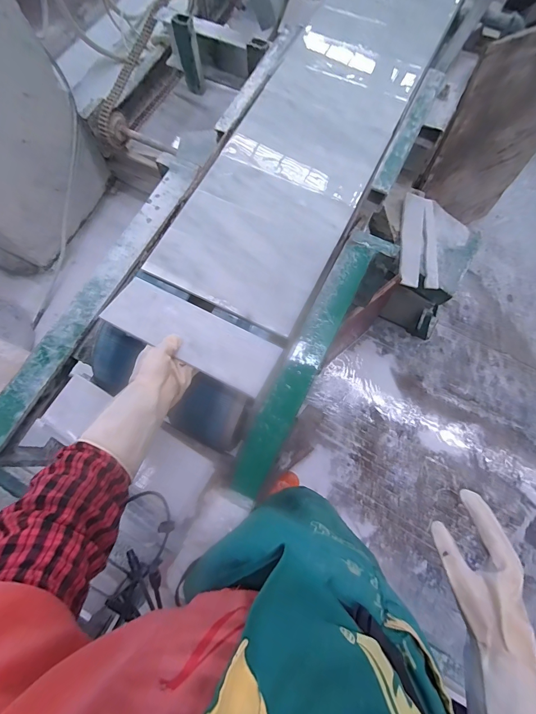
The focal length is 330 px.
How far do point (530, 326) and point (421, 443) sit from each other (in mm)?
681

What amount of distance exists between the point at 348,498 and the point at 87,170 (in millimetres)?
1681

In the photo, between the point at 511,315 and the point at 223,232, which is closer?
the point at 223,232

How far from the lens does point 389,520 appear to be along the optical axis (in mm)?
1149

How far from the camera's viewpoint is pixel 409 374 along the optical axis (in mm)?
1298

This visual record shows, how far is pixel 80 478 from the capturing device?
34.0cm

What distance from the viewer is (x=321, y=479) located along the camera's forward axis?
120.2cm

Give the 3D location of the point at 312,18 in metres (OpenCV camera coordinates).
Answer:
(0.104, -0.786, 0.757)

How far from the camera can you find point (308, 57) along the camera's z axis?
74.6 centimetres

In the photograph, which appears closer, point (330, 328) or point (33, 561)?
point (33, 561)

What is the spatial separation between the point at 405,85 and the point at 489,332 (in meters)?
0.988

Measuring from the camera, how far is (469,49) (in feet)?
2.699

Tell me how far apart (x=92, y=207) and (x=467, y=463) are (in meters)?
1.870

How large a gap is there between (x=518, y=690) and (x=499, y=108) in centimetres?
124.4

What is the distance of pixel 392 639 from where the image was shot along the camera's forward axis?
310 millimetres

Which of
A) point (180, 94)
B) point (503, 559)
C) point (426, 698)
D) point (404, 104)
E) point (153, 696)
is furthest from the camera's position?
point (180, 94)

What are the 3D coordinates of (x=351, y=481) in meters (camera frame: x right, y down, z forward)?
(0.306, 0.457, 1.199)

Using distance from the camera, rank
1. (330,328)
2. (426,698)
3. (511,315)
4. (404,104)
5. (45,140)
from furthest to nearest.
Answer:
(511,315) > (45,140) > (404,104) > (330,328) > (426,698)

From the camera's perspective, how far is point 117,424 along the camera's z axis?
1.332ft

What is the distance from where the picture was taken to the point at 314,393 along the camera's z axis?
128.8 centimetres

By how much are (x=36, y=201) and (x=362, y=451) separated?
5.122 feet

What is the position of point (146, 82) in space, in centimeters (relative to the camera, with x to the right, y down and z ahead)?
(-57.7, -130.5, 155.0)

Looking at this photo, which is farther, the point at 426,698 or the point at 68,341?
the point at 68,341
